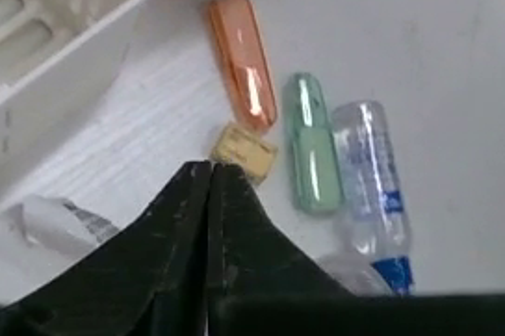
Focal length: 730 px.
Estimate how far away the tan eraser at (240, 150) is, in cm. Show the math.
True span ≈ 3.4 cm
Edges: (219, 138), (272, 169)
Span in pixels = √((272 - 219)² + (169 - 138)²) = 61 px
Distance from the camera = focal length × true span / span in pixels = 730 × 3.4 / 61 = 40.7 cm
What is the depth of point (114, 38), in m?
0.342
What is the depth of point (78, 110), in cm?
39.1
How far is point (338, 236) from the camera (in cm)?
41.3
